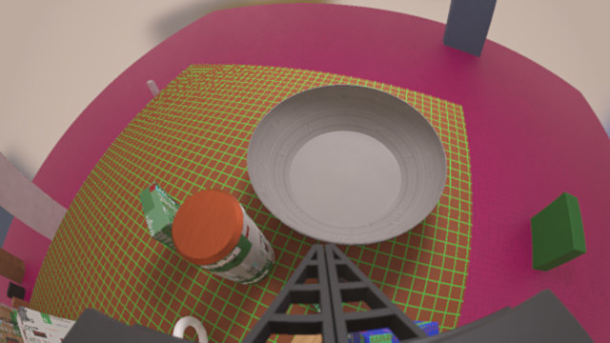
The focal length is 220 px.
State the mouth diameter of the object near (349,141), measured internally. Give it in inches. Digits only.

10

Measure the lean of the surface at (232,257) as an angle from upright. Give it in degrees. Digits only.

1

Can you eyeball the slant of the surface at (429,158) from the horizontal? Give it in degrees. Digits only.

59

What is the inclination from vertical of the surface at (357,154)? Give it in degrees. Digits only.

90

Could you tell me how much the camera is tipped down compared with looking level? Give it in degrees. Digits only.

55

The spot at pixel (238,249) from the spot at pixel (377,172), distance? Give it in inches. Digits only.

9

